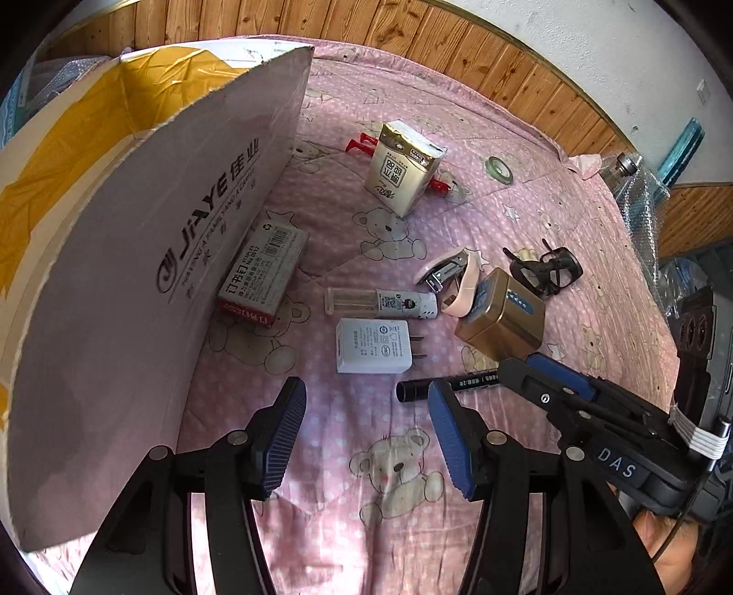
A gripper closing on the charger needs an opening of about 0.05 metres.
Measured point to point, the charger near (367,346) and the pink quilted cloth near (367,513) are 0.10 metres apart.
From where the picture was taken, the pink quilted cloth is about 0.13 metres away.
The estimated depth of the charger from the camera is 0.16 metres.
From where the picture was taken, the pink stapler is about 0.21 metres away.
